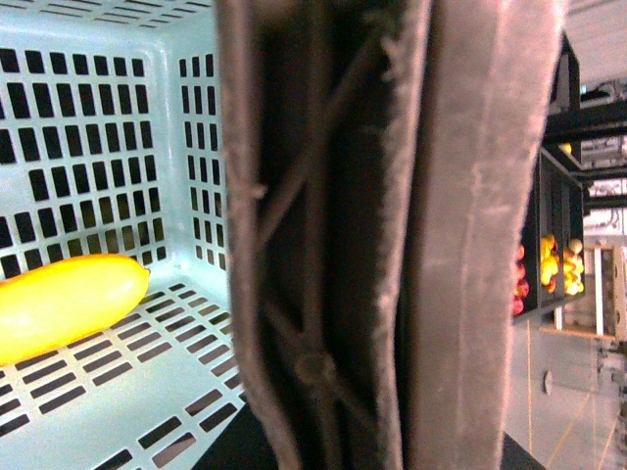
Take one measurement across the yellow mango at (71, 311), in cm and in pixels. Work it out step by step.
True size: about 5.2 cm
Edge pixels: (54, 264), (81, 338)
Size in the image = sqrt((81 - 54)^2 + (338 - 264)^2) = 79 px
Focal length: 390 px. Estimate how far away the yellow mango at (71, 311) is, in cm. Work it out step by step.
Distance from the camera = focal length * true size / size in the image = 390 * 5.2 / 79 = 25.7 cm
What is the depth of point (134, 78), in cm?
28.9
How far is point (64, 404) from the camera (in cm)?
23.2
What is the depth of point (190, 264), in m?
0.35
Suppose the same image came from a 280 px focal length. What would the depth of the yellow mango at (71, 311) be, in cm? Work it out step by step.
Distance from the camera = focal length * true size / size in the image = 280 * 5.2 / 79 = 18.4 cm
